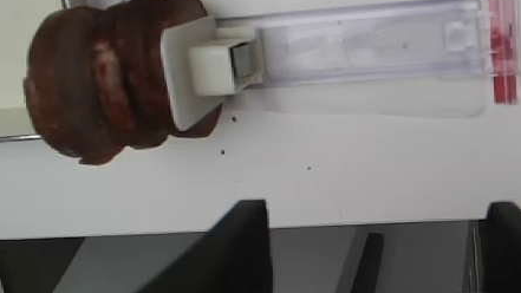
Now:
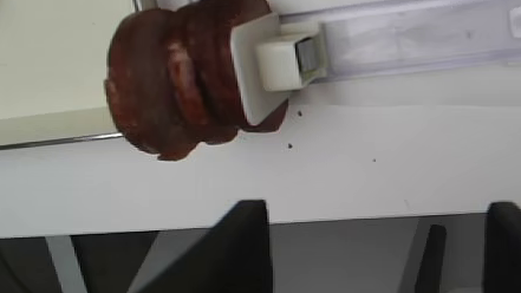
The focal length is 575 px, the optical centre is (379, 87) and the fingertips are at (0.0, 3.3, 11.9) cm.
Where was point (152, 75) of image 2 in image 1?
[76, 75]
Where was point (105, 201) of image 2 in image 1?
[23, 206]
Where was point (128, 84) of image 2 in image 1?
[49, 84]
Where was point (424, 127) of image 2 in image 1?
[360, 136]
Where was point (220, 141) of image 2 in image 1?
[147, 145]
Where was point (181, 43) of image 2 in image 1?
[108, 43]
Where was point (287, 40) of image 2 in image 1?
[222, 44]
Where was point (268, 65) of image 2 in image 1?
[201, 69]
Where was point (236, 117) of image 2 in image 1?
[165, 122]
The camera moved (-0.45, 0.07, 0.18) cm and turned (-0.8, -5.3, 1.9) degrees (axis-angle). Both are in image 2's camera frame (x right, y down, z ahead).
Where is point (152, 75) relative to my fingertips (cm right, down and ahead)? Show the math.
Same point in image 1: (76, 75)
Lens distortion: small, but the shift is too small to rely on once the turn is undone
Depth by eye ≈ 21.8 cm
Right of the camera = (x − centre x) × depth ÷ focal length = (152 − 379) × 21.8 ÷ 575 = -8.6 cm
Down from the camera = (y − centre y) × depth ÷ focal length = (75 − 87) × 21.8 ÷ 575 = -0.5 cm
Offset = (right, down, depth) − fingertips = (-8.6, -0.5, 21.8) − (0.0, 3.3, 11.9) = (-8.6, -3.8, 9.9) cm
If I closed now, would that point be between the fingertips? no
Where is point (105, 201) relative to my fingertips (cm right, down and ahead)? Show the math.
Same point in image 1: (23, 206)
Lens distortion: small
Corrected for the turn = (23, 206) rotated by (0.8, 5.3, -1.9) degrees = (97, 202)
Disparity in x = 97 − 105 = -8 px, too small to triangulate
Depth by eye ≈ 31.7 cm
Right of the camera ≈ -14.9 cm
Down from the camera ≈ 6.2 cm
Offset = (right, down, depth) − fingertips = (-14.9, 6.2, 31.7) − (0.0, 3.3, 11.9) = (-14.9, 2.9, 19.8) cm
If I closed now, would that point be between the fingertips? no
